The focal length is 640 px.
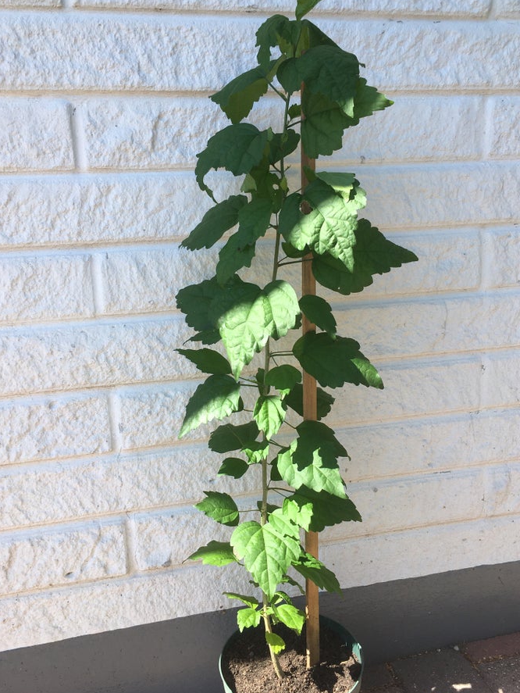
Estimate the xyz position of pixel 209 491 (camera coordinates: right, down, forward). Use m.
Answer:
(-0.12, 0.33, 1.48)

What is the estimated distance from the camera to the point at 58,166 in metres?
1.32

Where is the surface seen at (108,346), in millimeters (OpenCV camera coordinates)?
(-329, 0, 1399)

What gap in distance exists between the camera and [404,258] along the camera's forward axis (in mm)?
1138

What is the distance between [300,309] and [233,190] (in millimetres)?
418

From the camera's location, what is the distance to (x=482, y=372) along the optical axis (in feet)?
5.28

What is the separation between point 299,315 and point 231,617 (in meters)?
0.92

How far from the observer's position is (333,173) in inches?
41.5

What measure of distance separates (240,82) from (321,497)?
0.78m

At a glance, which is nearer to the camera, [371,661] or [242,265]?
[242,265]

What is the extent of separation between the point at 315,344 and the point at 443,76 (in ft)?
2.39

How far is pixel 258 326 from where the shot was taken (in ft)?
3.35

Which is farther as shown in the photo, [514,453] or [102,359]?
[514,453]

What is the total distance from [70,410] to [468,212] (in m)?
1.03

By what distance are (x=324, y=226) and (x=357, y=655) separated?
98 cm

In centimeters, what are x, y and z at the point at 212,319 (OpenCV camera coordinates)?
(-8, -5, 106)

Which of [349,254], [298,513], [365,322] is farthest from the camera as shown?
[365,322]

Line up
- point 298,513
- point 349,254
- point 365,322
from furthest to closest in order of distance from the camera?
point 365,322, point 298,513, point 349,254

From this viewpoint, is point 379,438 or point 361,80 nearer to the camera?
point 361,80

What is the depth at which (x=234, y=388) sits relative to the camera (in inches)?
47.2

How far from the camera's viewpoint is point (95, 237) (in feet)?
4.44

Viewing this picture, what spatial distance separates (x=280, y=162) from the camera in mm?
1247

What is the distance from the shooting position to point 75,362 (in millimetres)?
1391
